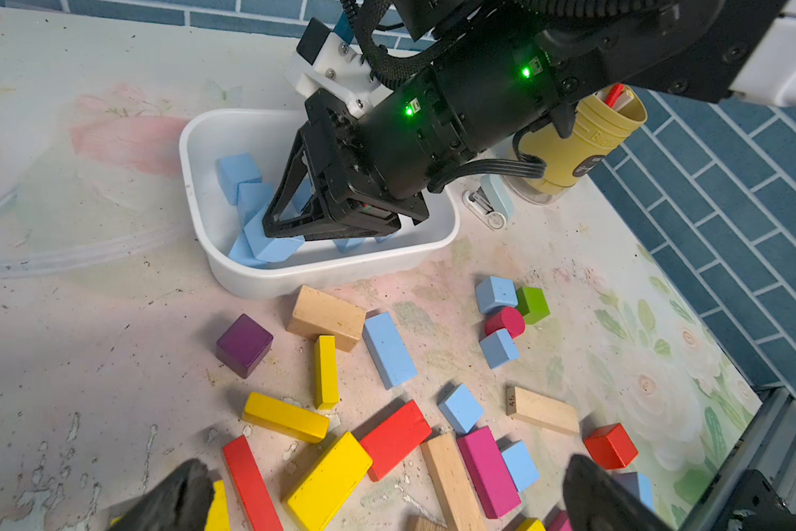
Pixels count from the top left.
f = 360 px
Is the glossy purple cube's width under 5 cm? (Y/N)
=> Y
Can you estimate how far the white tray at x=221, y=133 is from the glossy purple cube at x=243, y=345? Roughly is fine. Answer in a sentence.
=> I get 18 cm.
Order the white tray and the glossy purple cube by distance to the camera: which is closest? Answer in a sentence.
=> The glossy purple cube is closest.
